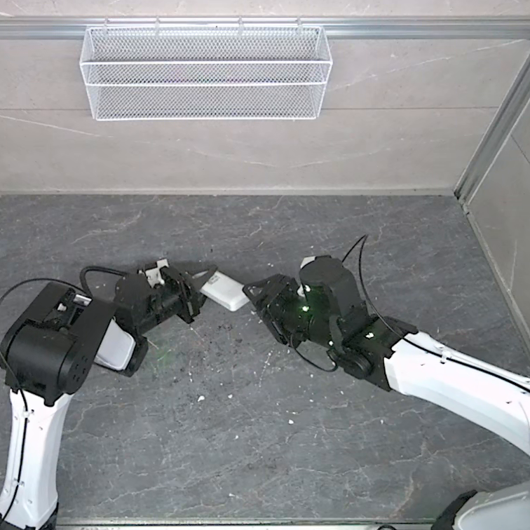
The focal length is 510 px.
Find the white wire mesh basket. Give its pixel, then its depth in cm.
(182, 80), 95.5 cm
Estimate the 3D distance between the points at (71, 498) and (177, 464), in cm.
17.5
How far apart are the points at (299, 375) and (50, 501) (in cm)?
47.9
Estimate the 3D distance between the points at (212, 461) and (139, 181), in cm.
66.9
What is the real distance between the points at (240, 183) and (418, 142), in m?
0.413
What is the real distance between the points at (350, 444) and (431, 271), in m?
0.439
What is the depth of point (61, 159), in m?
1.178
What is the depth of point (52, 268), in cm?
108.8
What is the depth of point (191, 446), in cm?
85.8
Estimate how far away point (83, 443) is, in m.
0.865
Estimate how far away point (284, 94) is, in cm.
99.9
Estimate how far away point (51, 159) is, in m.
1.184
